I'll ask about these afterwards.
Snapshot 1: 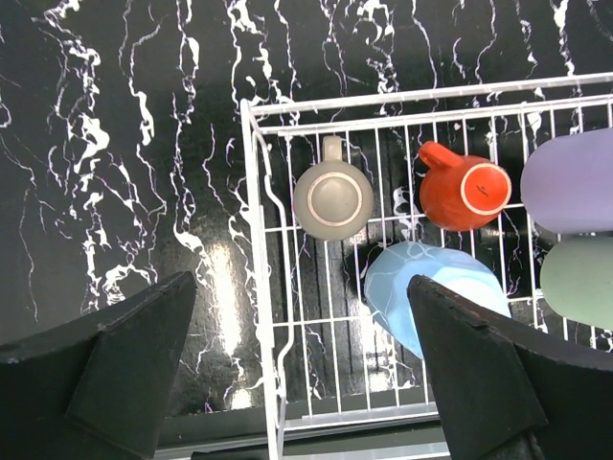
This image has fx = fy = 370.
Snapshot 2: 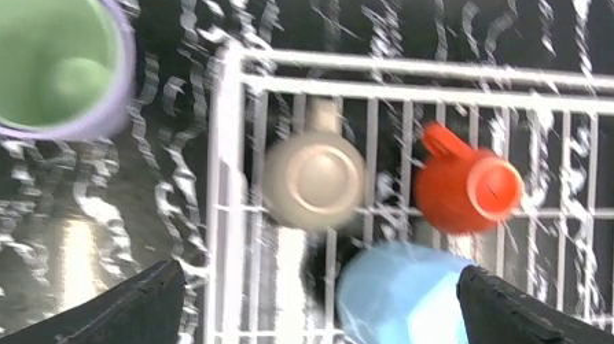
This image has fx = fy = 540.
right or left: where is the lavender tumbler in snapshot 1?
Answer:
right
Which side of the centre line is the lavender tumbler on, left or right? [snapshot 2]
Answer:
left
